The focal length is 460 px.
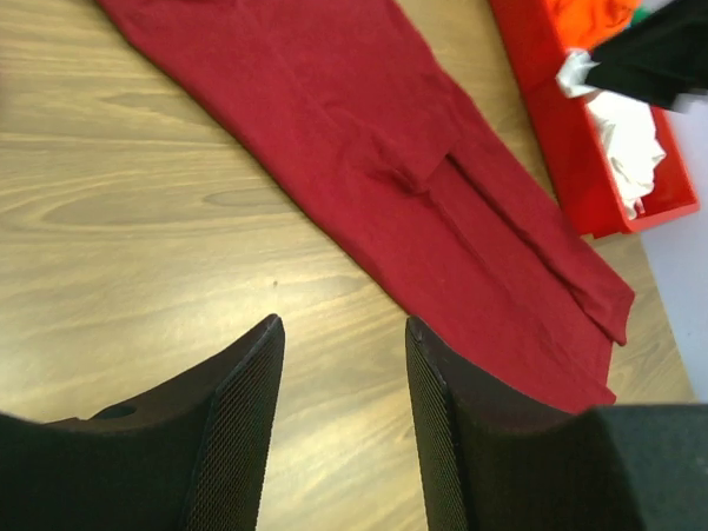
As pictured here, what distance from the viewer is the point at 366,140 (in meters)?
0.415

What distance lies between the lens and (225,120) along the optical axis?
340mm

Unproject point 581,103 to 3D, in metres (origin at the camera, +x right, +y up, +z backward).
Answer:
(0.272, 0.194, -0.544)

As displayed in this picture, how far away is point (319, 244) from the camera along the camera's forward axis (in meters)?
0.368

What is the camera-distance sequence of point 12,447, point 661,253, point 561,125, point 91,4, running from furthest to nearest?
point 661,253 > point 561,125 > point 91,4 > point 12,447

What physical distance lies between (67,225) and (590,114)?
0.549 metres

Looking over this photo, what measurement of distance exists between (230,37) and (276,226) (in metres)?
0.154

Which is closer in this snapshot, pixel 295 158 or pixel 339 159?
pixel 295 158

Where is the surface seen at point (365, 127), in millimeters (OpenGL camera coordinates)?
(11, 124, -416)

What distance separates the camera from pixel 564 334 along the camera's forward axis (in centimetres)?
53.5

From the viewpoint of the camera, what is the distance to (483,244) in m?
0.487

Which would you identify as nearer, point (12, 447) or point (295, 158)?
point (12, 447)

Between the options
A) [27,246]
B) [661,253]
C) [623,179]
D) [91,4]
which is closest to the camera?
[27,246]

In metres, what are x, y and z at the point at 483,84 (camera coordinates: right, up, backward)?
(0.161, 0.226, -0.570)

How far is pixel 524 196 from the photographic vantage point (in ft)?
1.815

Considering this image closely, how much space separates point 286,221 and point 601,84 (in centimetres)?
28.2

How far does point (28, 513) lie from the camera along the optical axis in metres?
0.043

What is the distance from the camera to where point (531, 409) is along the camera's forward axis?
0.075 m

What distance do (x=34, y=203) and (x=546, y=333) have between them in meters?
0.483

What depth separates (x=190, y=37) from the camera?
341mm

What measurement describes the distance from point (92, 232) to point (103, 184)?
0.106 feet

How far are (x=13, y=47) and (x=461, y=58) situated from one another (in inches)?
17.82

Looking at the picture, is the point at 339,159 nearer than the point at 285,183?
No
